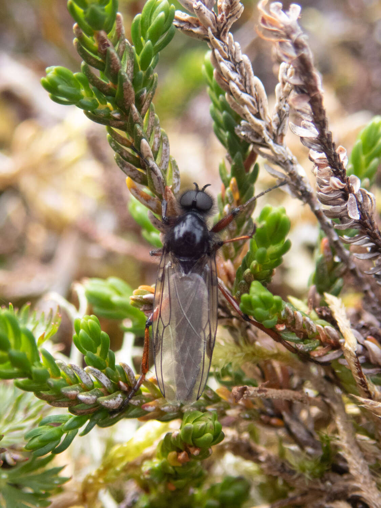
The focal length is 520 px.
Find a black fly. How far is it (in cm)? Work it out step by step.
Location: (186, 296)
Edge pixels: (173, 402), (198, 186)
Apparent size = sqrt((198 - 173)**2 + (402 - 186)**2) = 217 px
Actual size ~ 1.3 cm
Depth = focal length * actual size / apparent size = 520 * 1.3 / 217 = 3.1 cm
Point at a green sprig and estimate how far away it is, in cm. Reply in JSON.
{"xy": [263, 249], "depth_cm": 2.5}
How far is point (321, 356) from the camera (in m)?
0.03
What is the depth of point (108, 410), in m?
0.03
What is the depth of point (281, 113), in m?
0.03
